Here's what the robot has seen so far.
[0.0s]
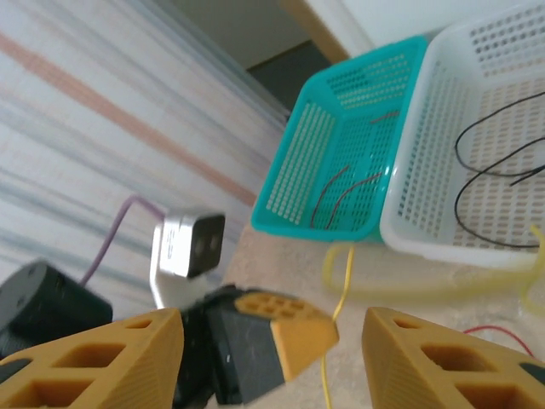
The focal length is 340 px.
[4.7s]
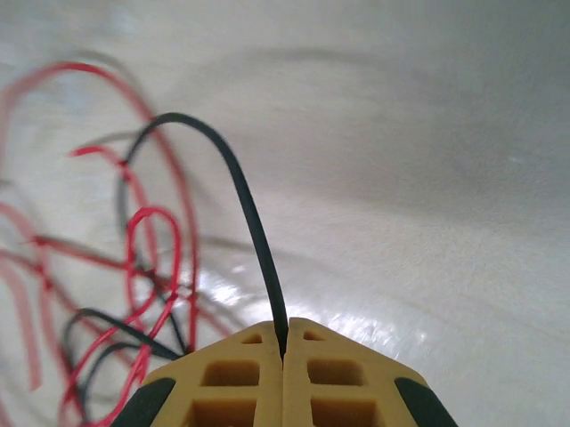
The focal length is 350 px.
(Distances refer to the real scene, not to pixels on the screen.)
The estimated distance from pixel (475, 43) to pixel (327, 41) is 53 mm.
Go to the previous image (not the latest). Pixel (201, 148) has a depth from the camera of 810 mm.
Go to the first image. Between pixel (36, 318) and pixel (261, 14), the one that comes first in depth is pixel (36, 318).
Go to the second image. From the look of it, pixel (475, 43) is 125 mm from the camera.
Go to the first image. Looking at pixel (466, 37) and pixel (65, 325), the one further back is pixel (466, 37).
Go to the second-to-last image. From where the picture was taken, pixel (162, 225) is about 210 mm away.
